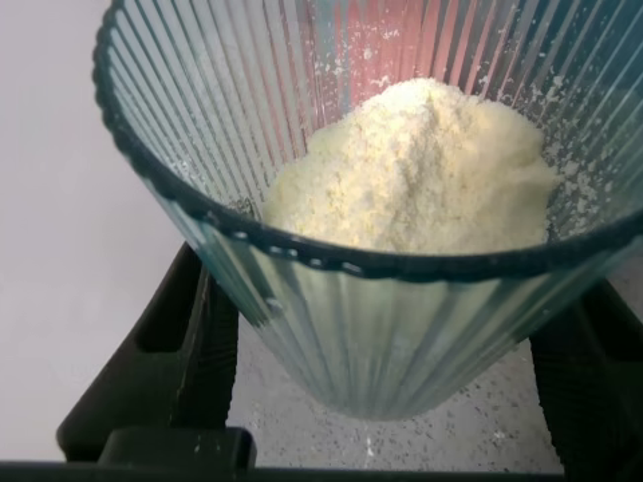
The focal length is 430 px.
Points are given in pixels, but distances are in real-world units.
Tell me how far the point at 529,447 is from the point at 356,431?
0.428ft

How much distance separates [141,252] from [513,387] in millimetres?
326

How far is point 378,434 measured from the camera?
0.976 feet

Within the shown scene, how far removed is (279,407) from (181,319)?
33.3 centimetres

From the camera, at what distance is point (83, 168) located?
1.152 ft

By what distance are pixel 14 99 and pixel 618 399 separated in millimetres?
417

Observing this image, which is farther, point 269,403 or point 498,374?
point 269,403

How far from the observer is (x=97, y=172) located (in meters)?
0.352

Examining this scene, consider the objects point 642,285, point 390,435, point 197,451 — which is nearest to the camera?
point 197,451

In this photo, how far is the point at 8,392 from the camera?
46.7 centimetres

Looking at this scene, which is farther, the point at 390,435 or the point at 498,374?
the point at 390,435

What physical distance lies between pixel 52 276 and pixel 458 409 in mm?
355

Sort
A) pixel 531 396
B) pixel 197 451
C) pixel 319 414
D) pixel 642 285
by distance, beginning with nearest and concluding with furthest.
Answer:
pixel 197 451
pixel 642 285
pixel 531 396
pixel 319 414

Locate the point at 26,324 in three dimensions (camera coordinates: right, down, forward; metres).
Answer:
(-0.279, 0.079, 0.419)

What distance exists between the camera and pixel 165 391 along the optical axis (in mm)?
72

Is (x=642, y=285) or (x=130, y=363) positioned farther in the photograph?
(x=642, y=285)

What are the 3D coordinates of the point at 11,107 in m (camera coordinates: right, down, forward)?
(-0.239, -0.103, 0.342)

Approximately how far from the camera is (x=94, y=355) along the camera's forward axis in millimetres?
467

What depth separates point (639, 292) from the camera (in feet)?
0.616

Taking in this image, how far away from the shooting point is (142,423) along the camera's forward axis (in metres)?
0.068

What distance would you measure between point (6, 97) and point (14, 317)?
0.201m

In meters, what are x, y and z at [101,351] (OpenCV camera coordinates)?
(-0.232, 0.117, 0.466)

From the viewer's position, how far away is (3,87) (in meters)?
0.338
